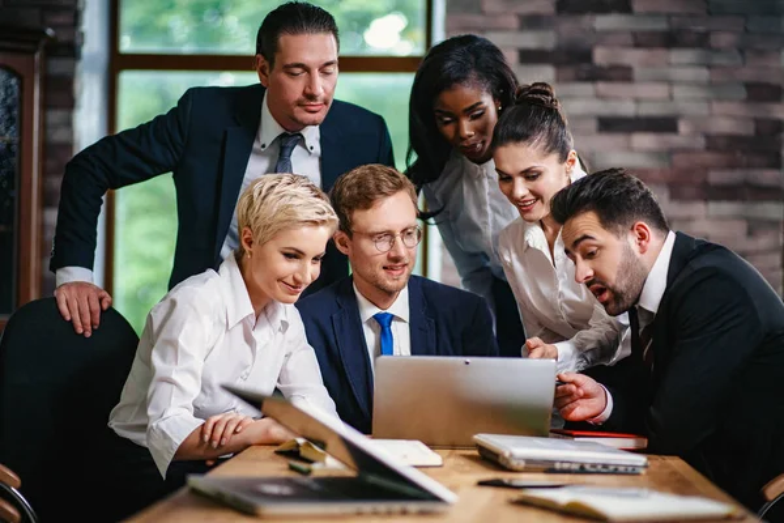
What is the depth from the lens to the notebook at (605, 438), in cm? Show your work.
Edges: (551, 433), (647, 444)
Physical size across the view ≈ 18.9 cm
Apparent size = √((647 - 551)² + (444 - 433)²) = 97 px
Focal length ≈ 1050 px
Depth = focal length × physical size / apparent size = 1050 × 18.9 / 97 = 204.6 cm
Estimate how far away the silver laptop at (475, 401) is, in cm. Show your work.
Edges: (373, 400), (553, 404)
Physical size across the view ≈ 33.4 cm
Apparent size = √((553 - 373)² + (404 - 400)²) = 180 px
Depth = focal length × physical size / apparent size = 1050 × 33.4 / 180 = 194.8 cm
